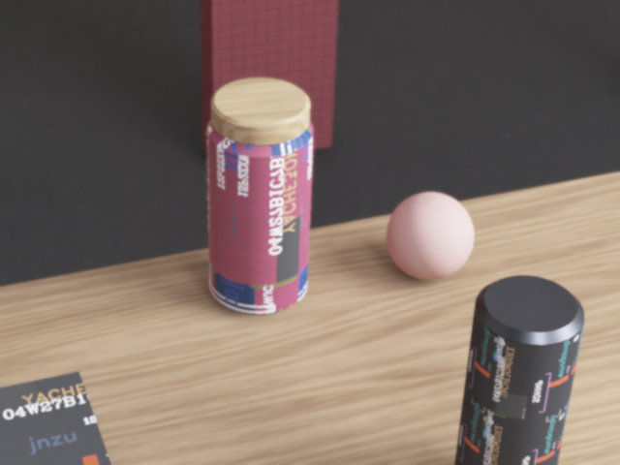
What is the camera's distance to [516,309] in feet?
2.144

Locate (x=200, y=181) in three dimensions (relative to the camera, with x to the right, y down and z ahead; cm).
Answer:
(-20.9, -9.7, 259.4)

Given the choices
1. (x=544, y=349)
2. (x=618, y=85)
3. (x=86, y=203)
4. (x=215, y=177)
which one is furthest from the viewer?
(x=618, y=85)

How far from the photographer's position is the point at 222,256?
83.5 centimetres

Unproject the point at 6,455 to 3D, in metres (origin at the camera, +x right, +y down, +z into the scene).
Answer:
(-0.163, 0.120, 0.731)

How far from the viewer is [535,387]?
2.145 feet

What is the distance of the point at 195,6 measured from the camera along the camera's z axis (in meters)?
3.210

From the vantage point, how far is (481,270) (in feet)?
2.966

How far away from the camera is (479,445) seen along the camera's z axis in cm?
68.7

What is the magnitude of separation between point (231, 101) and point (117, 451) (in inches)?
8.30

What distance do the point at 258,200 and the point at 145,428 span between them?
0.483ft

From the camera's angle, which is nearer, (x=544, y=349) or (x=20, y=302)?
(x=544, y=349)

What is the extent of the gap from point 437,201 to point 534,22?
2.416 m

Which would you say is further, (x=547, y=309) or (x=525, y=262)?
(x=525, y=262)

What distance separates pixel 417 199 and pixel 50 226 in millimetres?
1674

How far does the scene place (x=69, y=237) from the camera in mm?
2432

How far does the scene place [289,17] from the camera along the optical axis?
2509 mm
